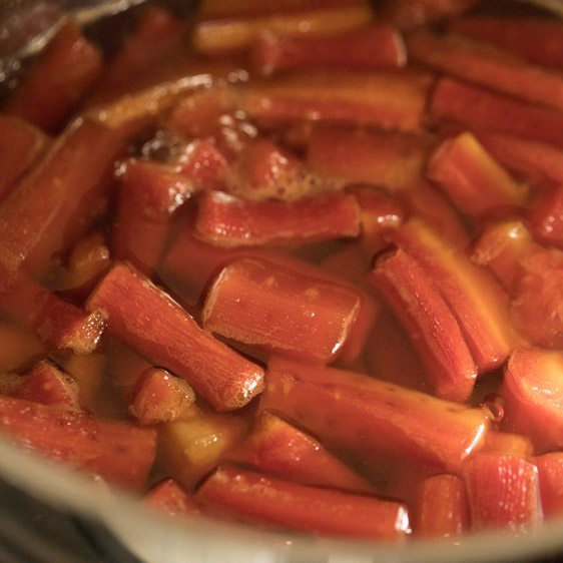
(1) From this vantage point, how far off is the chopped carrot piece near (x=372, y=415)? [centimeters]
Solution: 36 cm
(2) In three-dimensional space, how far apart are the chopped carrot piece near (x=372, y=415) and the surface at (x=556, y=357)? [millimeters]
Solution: 54 mm
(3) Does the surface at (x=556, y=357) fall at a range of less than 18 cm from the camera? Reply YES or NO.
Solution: NO
